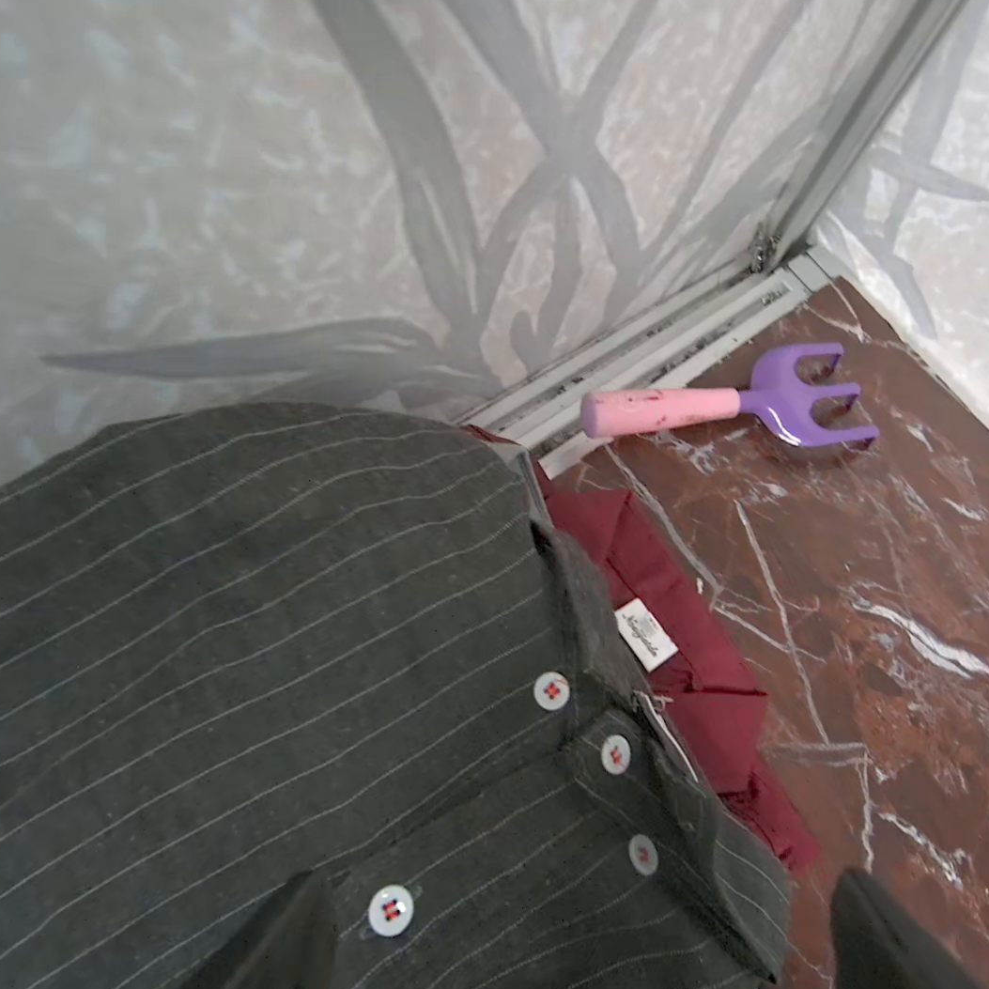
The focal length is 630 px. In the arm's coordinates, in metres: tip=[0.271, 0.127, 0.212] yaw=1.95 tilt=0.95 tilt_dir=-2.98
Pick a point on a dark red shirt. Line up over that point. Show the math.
Dark red shirt: pixel (670, 613)
Going straight down, the gripper lands at: (477, 900)
Offset right in the image ≈ 0.104 m
Offset up in the image ≈ 0.120 m
Image right, in the arm's axes = (cos(yaw), sin(yaw)) = (cos(1.95), sin(1.95)) = (-0.370, 0.929)
Image up, in the arm's axes = (-sin(yaw), cos(yaw)) = (-0.929, -0.370)
Move = offset right * image right + offset up * image up = 0.104 * (-0.370, 0.929) + 0.120 * (-0.929, -0.370) = (-0.150, 0.052) m
Target = tip + move = (0.271, 0.127) + (-0.150, 0.052) = (0.121, 0.179) m
Distance to move = sqrt((-0.150)^2 + 0.052^2) = 0.159 m
Lined up before moving (within 0.02 m)? 0.159 >= 0.02, so no
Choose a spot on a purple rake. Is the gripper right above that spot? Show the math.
Purple rake: pixel (809, 397)
Going straight down, the gripper lands at: (477, 900)
Offset right in the image ≈ 0.210 m
Offset up in the image ≈ 0.268 m
Image right, in the arm's axes = (cos(yaw), sin(yaw)) = (cos(1.95), sin(1.95)) = (-0.370, 0.929)
Image up, in the arm's axes = (-sin(yaw), cos(yaw)) = (-0.929, -0.370)
Move = offset right * image right + offset up * image up = 0.210 * (-0.370, 0.929) + 0.268 * (-0.929, -0.370) = (-0.327, 0.096) m
Target = tip + move = (0.271, 0.127) + (-0.327, 0.096) = (-0.056, 0.223) m
Distance to move = sqrt((-0.327)^2 + 0.096^2) = 0.341 m
Lined up (within 0.02 m)? 0.341 >= 0.02, so no
